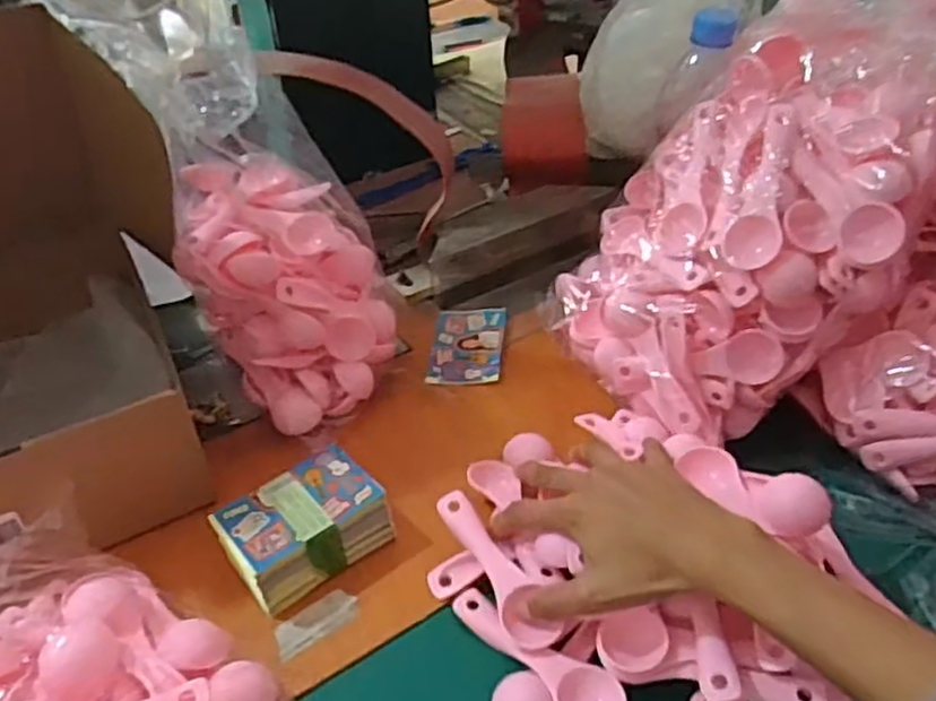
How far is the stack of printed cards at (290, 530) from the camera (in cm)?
49.5
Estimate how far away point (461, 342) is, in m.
0.660
